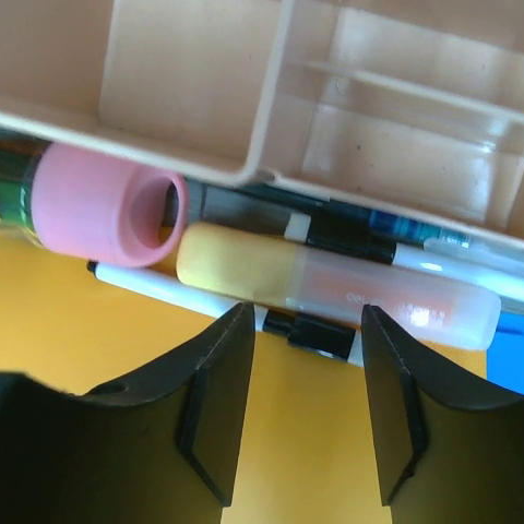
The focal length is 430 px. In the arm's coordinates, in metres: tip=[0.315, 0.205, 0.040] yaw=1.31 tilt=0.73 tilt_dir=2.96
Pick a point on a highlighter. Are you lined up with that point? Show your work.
Highlighter: at (334, 290)
Going straight down, the gripper lands at: (306, 311)
Offset right in the picture ~ 0.010 m
Offset up in the picture ~ 0.008 m
Picture right, in the arm's axes = (cos(yaw), sin(yaw)) = (cos(1.31), sin(1.31)) = (0.258, 0.966)
Picture up, in the arm's axes = (-sin(yaw), cos(yaw)) = (-0.966, 0.258)
Move = offset right * picture right + offset up * picture up = 0.010 * (0.258, 0.966) + 0.008 * (-0.966, 0.258) = (-0.005, 0.012) m
New position = tip + move = (0.315, 0.205) + (-0.005, 0.012) = (0.310, 0.217) m
Length of the move = sqrt((-0.005)**2 + 0.012**2) = 0.013 m
Lined up (within 0.02 m)? 0.013 < 0.02, so yes
